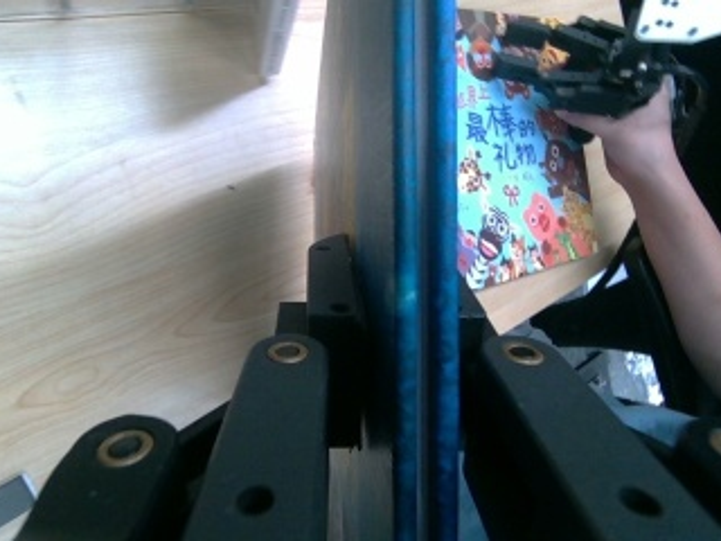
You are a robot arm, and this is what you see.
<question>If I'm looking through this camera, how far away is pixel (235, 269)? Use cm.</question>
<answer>around 34.6 centimeters</answer>
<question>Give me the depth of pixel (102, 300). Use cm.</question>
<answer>around 29.6 centimeters</answer>
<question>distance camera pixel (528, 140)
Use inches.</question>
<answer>around 19.8 inches</answer>
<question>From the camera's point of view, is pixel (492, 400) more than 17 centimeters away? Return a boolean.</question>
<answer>false</answer>
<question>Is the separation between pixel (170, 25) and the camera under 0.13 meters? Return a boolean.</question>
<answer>false</answer>
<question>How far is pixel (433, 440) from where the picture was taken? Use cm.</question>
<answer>around 6.8 centimeters</answer>
